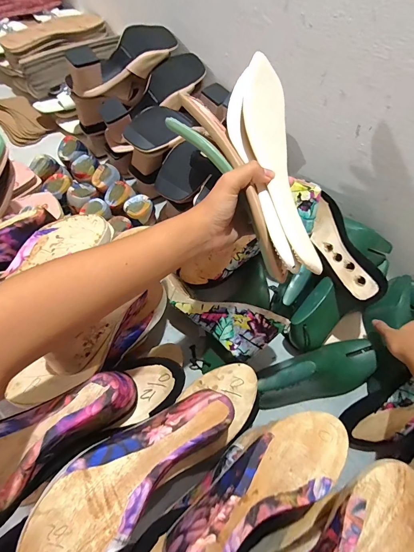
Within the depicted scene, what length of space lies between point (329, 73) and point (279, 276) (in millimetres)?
375

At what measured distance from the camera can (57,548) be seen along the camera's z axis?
0.840 feet

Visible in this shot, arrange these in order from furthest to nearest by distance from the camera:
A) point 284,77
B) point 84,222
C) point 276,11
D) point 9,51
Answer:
point 9,51 → point 284,77 → point 276,11 → point 84,222

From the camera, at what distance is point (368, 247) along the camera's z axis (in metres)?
0.551

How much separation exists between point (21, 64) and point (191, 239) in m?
0.727

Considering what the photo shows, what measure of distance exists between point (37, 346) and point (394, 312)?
1.756 ft

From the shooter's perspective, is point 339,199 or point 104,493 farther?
point 339,199

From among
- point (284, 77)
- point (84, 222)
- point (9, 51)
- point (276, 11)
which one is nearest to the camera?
point (84, 222)

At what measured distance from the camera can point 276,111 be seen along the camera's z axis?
1.167 feet

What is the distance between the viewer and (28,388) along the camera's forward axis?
0.388 meters

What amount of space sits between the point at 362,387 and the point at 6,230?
0.609 m

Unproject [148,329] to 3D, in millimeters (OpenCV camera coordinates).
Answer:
(-89, 82, 474)

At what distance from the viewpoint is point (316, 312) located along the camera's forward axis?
0.510 meters

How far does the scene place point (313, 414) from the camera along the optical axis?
0.337 m

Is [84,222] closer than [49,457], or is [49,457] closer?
[49,457]

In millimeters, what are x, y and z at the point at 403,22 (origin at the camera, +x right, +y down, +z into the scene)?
(238, -307, 375)

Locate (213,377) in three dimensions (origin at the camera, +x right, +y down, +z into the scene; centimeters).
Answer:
(1.0, 13.9, 42.4)

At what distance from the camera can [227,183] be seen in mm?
301

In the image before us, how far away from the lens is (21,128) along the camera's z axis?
2.487 ft

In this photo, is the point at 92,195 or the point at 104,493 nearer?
the point at 104,493

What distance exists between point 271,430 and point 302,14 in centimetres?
56.6

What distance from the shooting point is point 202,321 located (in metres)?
0.508

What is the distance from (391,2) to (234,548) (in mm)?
609
